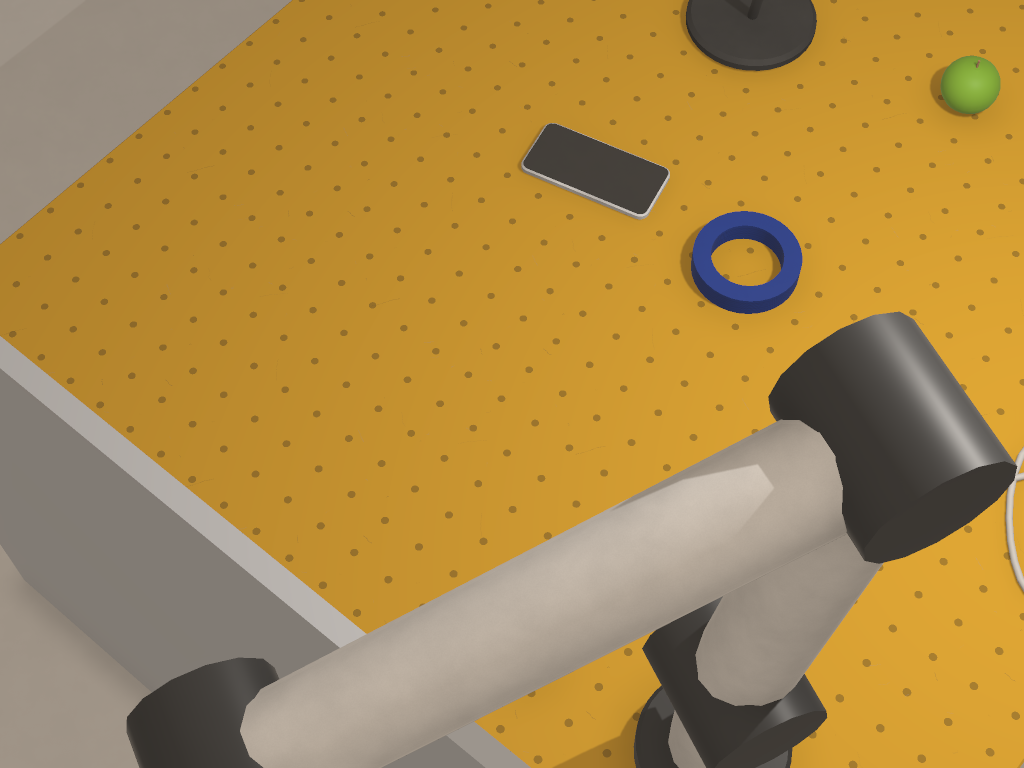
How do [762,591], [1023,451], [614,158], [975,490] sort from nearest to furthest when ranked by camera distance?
[975,490] → [762,591] → [1023,451] → [614,158]

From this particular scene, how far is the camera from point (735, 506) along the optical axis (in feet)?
3.16

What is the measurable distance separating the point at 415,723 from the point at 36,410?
0.48 m

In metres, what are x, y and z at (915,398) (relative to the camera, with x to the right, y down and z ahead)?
(0.234, 0.008, 0.942)

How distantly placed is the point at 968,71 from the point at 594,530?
3.242 feet

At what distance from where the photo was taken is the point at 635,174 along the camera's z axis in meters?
1.76

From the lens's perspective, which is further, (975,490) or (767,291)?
(767,291)

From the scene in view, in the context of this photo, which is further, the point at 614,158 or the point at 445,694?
the point at 614,158

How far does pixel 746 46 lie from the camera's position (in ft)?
6.03

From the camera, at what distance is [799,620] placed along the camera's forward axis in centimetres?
110.7

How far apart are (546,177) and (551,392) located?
0.26m

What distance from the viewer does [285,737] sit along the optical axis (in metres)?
1.01

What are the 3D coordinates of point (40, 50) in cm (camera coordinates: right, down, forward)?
(-77.4, -54.8, 266.8)

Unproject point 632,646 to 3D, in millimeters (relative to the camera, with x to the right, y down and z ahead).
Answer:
(111, 242, 1500)

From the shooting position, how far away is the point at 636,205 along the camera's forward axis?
1.74m

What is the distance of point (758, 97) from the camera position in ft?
5.99

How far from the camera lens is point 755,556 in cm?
97.0

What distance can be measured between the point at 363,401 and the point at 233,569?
43.2 cm

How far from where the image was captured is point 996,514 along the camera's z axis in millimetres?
1565

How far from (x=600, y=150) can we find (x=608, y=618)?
890 millimetres

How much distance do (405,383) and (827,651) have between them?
1.609 feet

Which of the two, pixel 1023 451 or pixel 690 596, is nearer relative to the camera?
pixel 690 596

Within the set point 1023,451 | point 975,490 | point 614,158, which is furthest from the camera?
point 614,158
